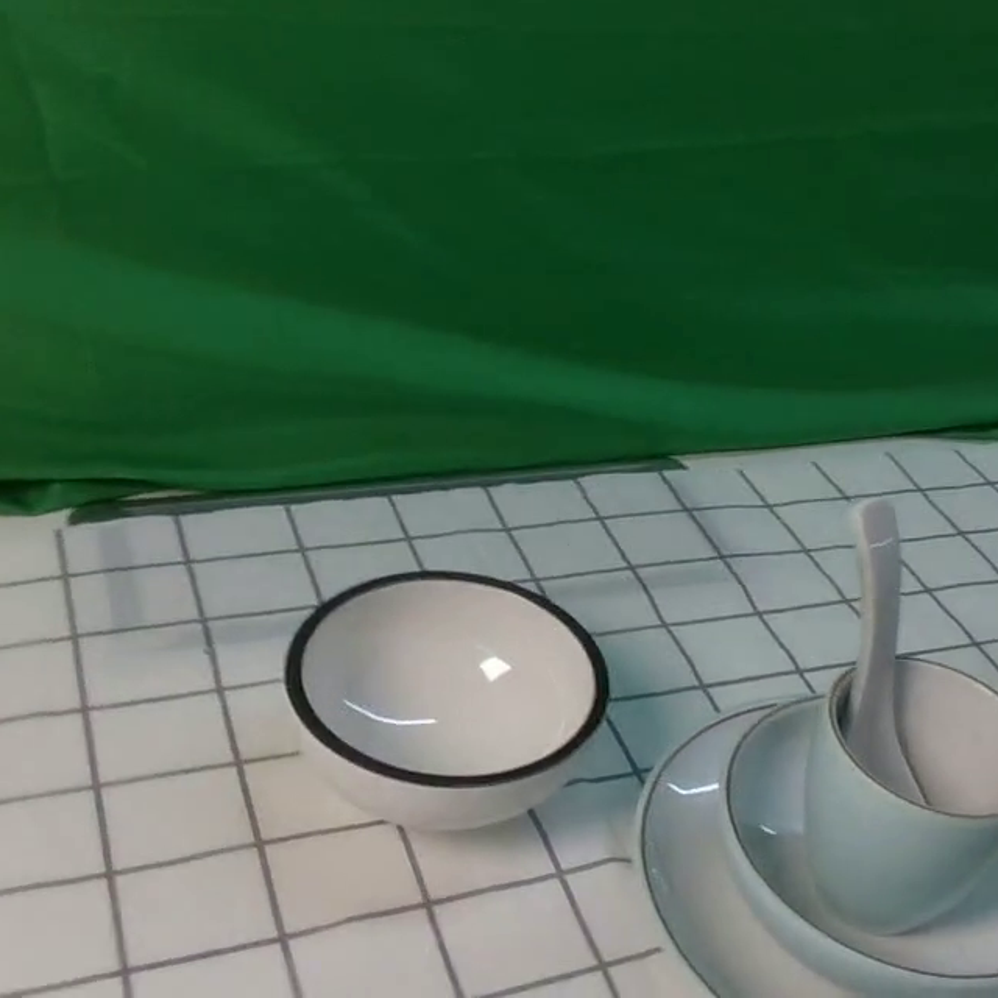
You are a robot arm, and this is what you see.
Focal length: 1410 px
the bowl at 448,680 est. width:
108 millimetres
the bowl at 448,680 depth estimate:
528 millimetres
